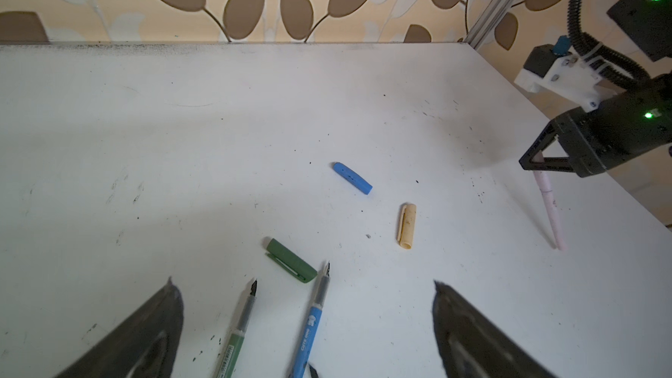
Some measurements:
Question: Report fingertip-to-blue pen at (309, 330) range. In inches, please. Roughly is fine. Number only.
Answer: 7

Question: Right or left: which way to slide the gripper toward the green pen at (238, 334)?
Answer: left

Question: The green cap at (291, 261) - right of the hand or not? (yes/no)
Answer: no

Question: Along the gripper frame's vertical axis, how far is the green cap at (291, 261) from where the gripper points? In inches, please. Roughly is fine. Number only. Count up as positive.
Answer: -5

